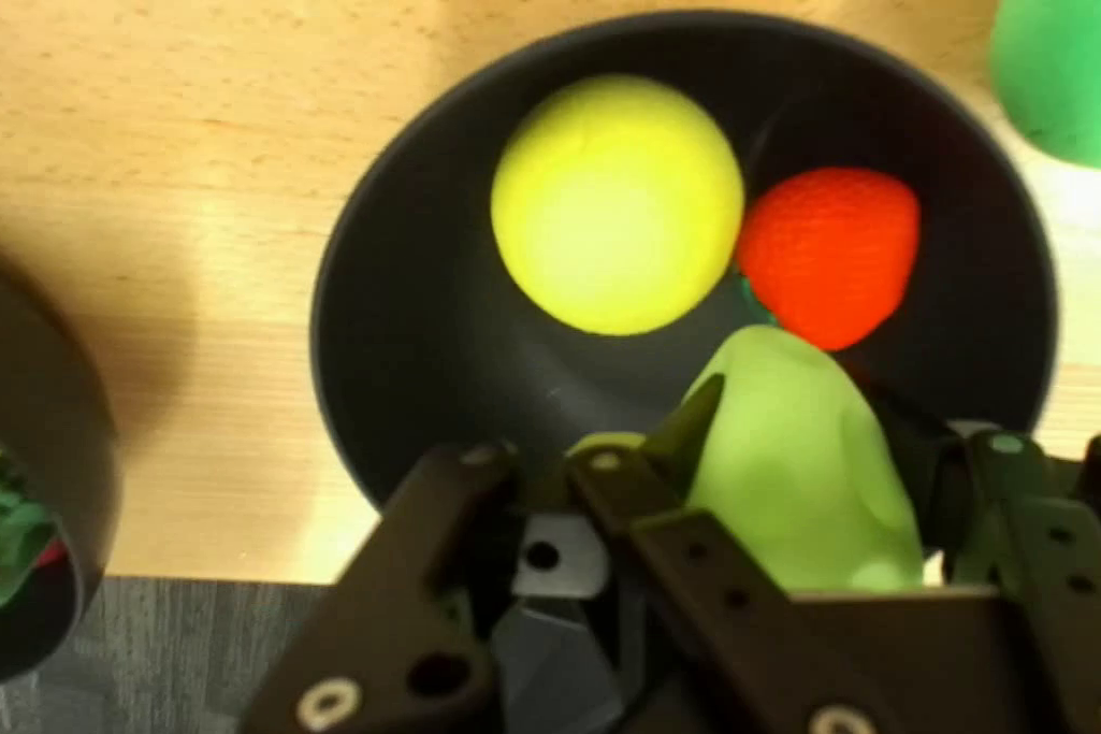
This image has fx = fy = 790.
- If the photo is rotated 180 degrees, on which side of the yellow round fruit seen at 618,205 does the light green pepper seen at 798,473 appear, right or left?
- left
- If the camera image is displayed rotated a half-turn, which side, right or left, would the yellow round fruit seen at 618,205 be on relative to the light green pepper seen at 798,473?
- right
- Using a camera frame where z increases straight out from the lens, is the z value of the light green pepper seen at 798,473 smaller than that of the small red fruit seen at 833,258?
- yes
- If you swept your eyes up from the bottom edge of the picture, which of the yellow round fruit seen at 618,205 or the light green pepper seen at 798,473 would you come to first?
- the light green pepper
- If the image were rotated a full 360 degrees, which side would the small red fruit seen at 833,258 be on, right or left?
- right
